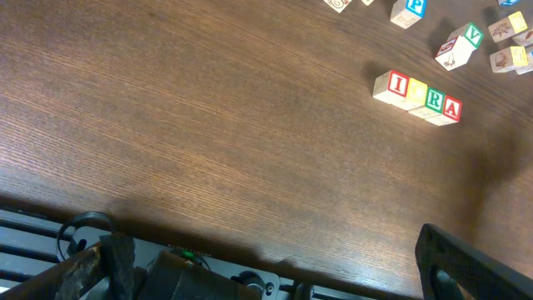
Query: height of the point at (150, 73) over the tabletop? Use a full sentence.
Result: The point at (150, 73) is 0.000 m above the tabletop.
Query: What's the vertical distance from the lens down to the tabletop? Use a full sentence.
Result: The lens's height over the tabletop is 0.308 m.
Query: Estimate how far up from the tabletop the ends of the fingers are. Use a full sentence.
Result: To bring its tips level with the tabletop, the hand must descend 0.213 m.
